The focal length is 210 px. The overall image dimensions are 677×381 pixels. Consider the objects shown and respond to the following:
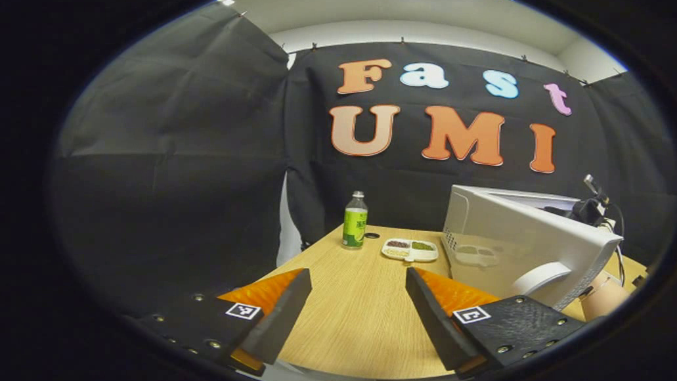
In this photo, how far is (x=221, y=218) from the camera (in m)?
0.72

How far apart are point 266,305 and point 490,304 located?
11.2cm

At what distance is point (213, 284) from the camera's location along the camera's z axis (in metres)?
0.66

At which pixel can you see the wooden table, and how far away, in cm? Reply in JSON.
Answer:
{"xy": [357, 317], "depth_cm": 27.6}

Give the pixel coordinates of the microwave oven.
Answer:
[528, 239]

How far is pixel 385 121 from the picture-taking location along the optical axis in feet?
2.85

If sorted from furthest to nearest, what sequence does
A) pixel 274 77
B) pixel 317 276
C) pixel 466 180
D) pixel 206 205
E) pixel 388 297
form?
pixel 274 77 → pixel 466 180 → pixel 206 205 → pixel 317 276 → pixel 388 297

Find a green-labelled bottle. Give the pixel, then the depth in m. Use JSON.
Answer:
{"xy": [354, 221], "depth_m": 0.540}

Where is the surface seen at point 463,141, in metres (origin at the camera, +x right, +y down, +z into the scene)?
(0.531, -0.239, 0.759)

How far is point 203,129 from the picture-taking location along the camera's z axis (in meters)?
0.61

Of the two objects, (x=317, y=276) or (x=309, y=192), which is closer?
(x=317, y=276)

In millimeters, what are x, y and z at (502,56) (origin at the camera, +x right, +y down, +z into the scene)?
(848, -825, 629)

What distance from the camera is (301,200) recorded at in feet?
3.51

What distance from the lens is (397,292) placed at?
0.35 m

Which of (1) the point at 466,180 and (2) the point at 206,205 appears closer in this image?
(2) the point at 206,205

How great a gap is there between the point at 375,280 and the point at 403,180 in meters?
0.57

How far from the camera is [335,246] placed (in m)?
0.59

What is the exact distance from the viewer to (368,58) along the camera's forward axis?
35.46 inches

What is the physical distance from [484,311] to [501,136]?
0.97m

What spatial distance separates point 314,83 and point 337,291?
111.2cm

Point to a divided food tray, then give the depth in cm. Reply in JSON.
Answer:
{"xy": [410, 249], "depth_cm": 57.0}
